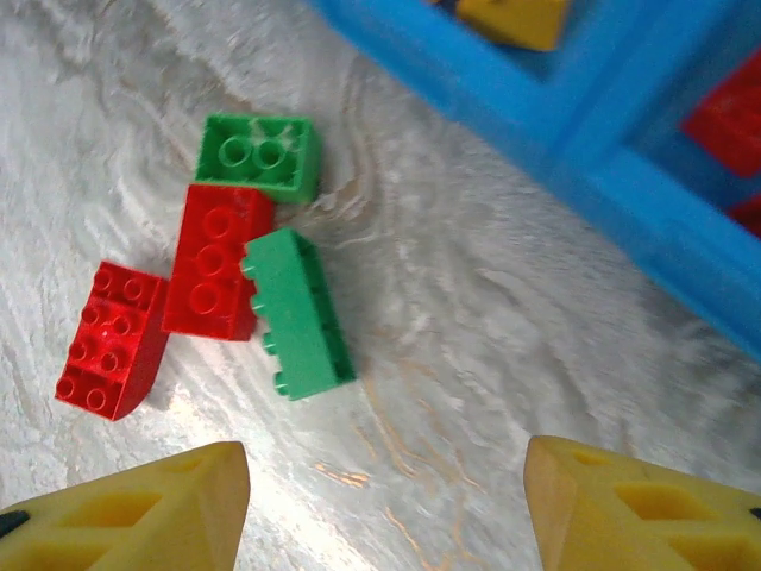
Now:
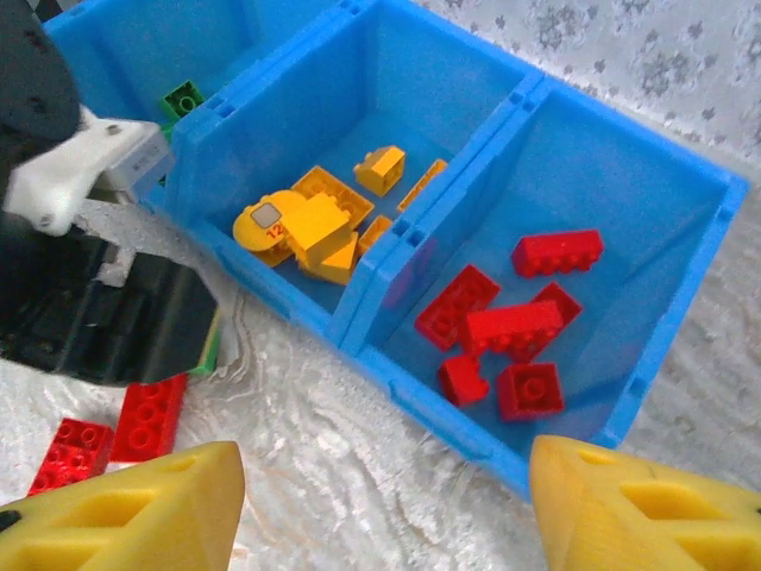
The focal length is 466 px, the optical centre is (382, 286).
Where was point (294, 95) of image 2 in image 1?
out of view
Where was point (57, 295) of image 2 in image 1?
moved
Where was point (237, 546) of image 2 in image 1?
[354, 469]
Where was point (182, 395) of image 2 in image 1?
[267, 236]
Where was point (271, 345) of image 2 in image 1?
[407, 160]
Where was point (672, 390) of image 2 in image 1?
out of view
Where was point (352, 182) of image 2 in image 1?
out of view
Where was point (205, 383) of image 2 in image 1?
[301, 219]
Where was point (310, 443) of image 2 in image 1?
[473, 325]
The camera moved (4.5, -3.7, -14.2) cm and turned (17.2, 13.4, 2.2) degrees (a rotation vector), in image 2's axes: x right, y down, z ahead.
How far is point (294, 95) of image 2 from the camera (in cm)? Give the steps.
Same point in image 1: out of view, so can't triangulate
Estimated depth ≈ 34.2 cm
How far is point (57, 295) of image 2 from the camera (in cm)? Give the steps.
Same point in image 1: it moved, so can't triangulate
Estimated depth ≈ 19.6 cm
